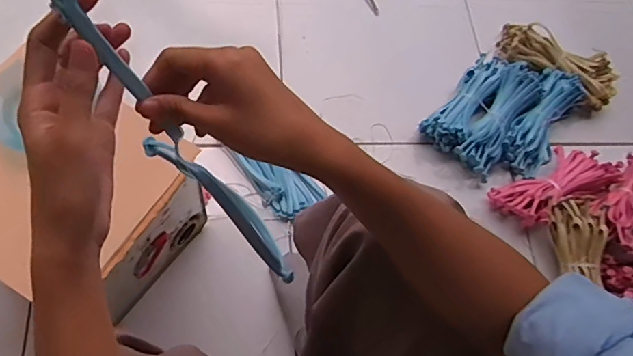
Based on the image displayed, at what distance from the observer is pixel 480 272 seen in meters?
0.328

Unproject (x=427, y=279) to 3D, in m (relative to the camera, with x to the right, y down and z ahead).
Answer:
(0.074, 0.069, 0.335)

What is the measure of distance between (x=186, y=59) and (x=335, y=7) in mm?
719

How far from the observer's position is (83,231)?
247 millimetres

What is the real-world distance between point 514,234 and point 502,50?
354 mm

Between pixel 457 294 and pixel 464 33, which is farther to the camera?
pixel 464 33

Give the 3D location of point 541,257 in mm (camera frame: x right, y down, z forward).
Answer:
(349, 127, 798)

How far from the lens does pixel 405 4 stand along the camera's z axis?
37.93 inches

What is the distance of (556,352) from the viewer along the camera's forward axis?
0.300 meters

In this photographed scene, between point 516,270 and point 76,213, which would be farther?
point 516,270

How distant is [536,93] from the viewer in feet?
2.794

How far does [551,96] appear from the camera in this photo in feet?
2.849

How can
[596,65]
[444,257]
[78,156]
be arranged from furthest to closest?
[596,65], [444,257], [78,156]

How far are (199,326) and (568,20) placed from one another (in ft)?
3.424

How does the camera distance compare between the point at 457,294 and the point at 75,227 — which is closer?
the point at 75,227

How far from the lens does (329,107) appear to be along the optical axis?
2.792 ft

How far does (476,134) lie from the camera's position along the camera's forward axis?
0.824 metres

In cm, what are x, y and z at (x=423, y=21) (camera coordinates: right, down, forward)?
(20.4, -30.6, 97.2)

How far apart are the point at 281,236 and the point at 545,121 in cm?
48.7

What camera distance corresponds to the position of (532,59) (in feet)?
3.032

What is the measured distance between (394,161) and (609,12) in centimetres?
57.4

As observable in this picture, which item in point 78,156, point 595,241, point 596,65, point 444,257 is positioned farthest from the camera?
point 596,65

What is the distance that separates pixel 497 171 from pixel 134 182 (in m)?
0.609
